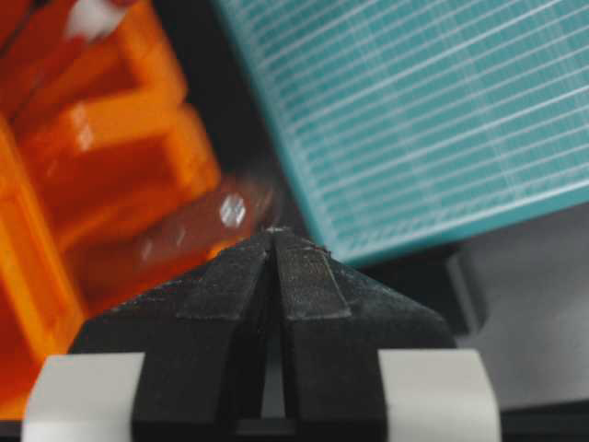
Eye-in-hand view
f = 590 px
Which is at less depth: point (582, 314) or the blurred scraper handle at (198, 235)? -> The blurred scraper handle at (198, 235)
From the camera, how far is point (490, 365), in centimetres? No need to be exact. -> 37 cm
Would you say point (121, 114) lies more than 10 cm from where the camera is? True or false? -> True
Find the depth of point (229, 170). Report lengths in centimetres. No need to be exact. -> 45 cm
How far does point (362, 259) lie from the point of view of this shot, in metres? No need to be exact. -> 0.40 m
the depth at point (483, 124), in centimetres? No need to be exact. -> 35 cm
